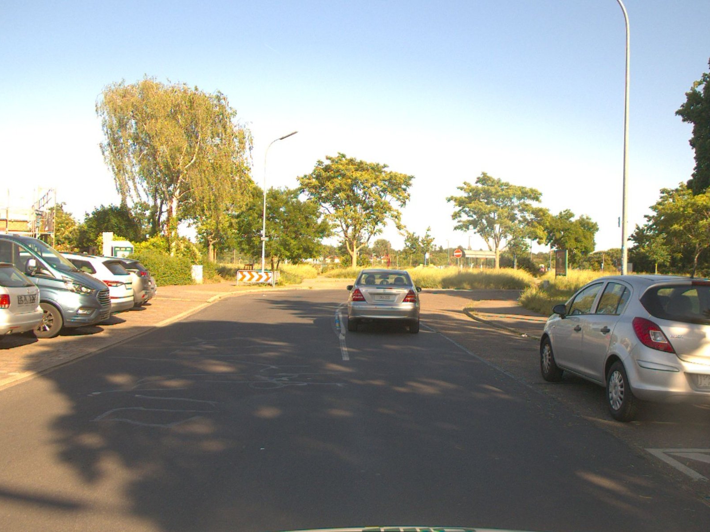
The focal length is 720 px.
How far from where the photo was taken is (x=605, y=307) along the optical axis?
8137 mm

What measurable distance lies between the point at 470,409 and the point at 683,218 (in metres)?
78.7

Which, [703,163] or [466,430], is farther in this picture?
[703,163]

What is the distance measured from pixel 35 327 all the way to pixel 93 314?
1.96 metres

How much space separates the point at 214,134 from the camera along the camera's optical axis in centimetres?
4319

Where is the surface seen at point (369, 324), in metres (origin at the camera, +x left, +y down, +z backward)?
(-0.34, 1.27, -16.43)

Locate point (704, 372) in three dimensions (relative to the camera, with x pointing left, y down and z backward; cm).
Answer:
(-315, 91, -634)

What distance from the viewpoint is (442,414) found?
744 centimetres

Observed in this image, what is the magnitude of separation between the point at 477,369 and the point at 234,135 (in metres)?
42.1

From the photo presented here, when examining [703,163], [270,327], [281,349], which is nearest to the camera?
[281,349]

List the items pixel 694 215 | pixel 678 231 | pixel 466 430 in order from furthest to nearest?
pixel 678 231 → pixel 694 215 → pixel 466 430

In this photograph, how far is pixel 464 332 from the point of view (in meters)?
17.2

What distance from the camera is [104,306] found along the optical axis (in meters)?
15.1

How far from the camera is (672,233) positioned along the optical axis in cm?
7694

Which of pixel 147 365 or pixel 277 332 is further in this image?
pixel 277 332

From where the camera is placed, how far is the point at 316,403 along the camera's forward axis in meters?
8.00

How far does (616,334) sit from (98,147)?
45.2m

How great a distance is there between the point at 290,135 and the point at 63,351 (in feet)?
105

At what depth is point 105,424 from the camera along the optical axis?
22.7ft

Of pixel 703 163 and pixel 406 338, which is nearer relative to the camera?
pixel 406 338

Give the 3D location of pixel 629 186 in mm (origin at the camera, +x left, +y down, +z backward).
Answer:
(-7163, -1970, -18426)

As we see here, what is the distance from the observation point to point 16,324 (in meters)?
12.0

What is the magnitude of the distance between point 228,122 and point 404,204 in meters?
31.1
